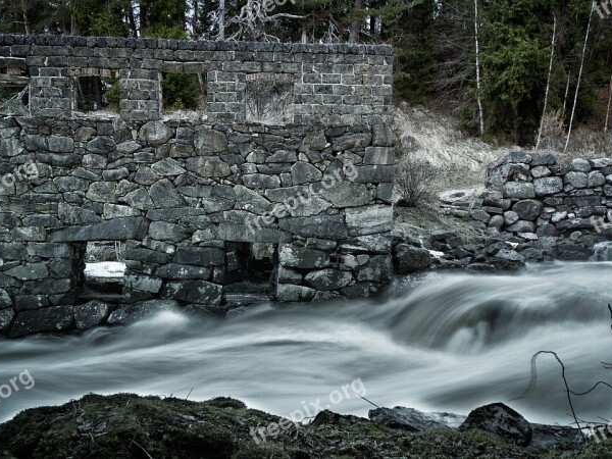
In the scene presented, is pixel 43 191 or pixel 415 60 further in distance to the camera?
pixel 415 60

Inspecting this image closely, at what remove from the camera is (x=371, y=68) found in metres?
8.94

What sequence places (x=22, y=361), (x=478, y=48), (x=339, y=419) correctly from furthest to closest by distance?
(x=478, y=48), (x=22, y=361), (x=339, y=419)

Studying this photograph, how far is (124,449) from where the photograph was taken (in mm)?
2765

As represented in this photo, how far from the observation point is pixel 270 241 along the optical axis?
30.2ft

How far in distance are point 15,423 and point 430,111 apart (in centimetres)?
1969

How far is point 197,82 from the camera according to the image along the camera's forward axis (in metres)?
20.1

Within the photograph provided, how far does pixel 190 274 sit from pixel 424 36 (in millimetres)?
15975

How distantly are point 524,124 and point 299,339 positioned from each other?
1377 centimetres

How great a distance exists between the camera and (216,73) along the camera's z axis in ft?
28.9

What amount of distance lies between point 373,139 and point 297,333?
2.85 meters

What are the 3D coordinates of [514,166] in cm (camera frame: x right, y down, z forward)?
(388, -117, 1206)

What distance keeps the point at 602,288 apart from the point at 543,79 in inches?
480

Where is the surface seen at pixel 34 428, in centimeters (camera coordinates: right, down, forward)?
(-120, 88, 294)

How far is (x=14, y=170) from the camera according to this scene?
354 inches

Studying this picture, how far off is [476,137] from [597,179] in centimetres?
824

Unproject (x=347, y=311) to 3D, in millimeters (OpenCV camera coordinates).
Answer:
(581, 1152, 9188)

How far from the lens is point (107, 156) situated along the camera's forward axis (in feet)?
29.6

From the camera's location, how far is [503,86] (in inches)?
747

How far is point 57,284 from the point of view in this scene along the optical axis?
925 centimetres

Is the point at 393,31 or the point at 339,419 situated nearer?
the point at 339,419

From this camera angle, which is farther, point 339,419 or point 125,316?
point 125,316

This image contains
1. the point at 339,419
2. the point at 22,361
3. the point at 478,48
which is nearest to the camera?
the point at 339,419
